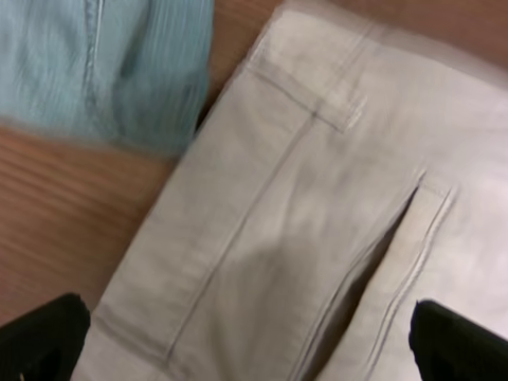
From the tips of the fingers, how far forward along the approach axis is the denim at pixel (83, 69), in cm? 7.5
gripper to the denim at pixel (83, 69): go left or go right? left
